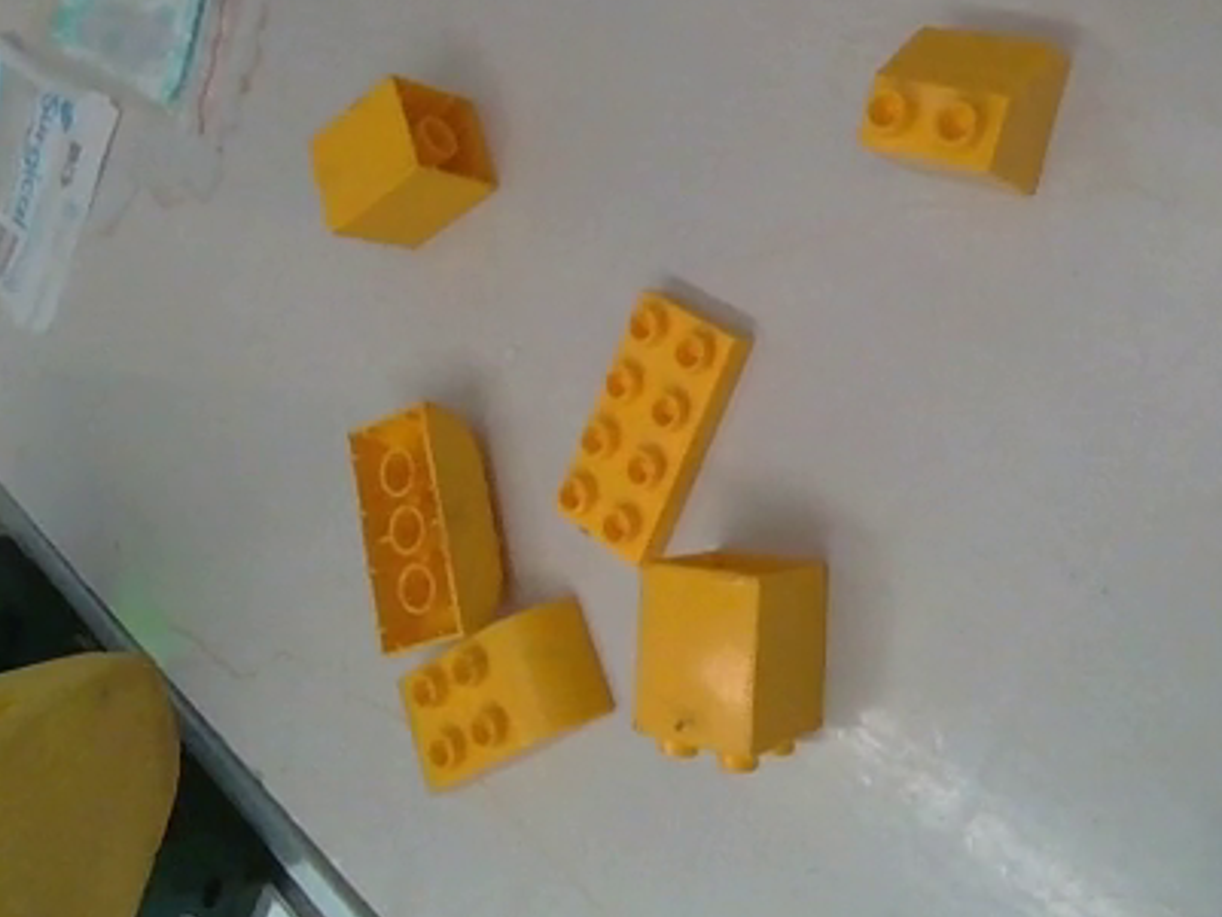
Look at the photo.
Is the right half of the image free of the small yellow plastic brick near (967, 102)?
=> no
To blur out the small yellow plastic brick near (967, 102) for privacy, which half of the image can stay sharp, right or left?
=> left
